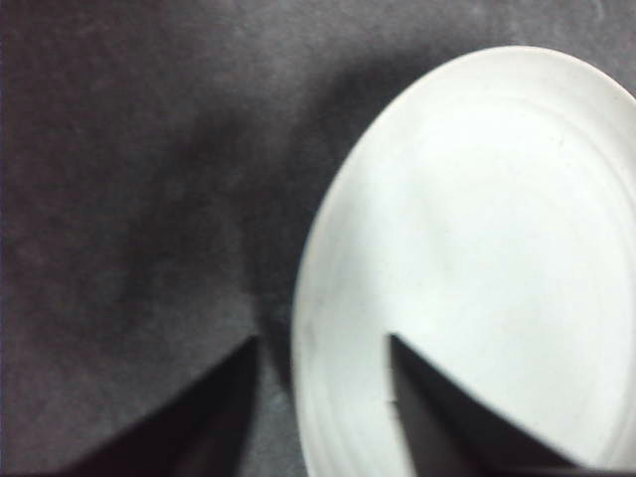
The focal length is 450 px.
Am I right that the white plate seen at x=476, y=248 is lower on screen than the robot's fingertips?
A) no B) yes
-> A
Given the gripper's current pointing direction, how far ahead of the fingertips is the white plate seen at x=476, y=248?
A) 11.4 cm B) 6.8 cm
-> B
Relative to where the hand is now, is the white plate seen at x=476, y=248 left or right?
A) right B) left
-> A
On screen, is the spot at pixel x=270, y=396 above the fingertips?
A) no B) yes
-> A
